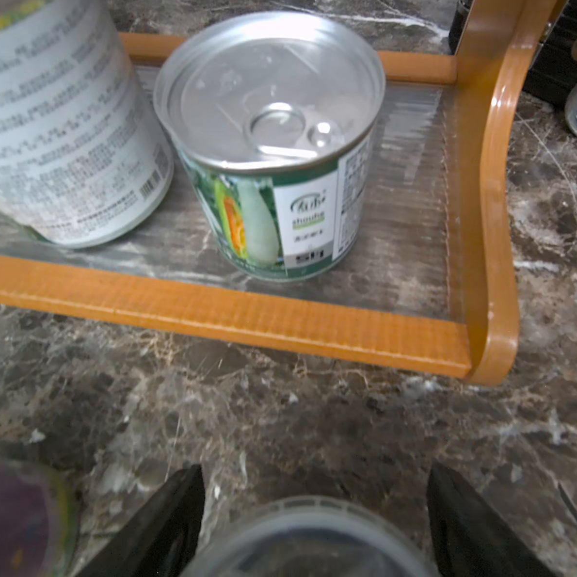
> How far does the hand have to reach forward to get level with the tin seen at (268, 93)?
Still 6.1 cm.
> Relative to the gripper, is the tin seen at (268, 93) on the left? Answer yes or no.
Yes
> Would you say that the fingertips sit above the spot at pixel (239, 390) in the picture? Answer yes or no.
No.
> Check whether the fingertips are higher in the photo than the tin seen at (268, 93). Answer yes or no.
No.
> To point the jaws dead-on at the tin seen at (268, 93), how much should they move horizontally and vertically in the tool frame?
The gripper should go 1.5 cm to the left and 9.5 cm up.
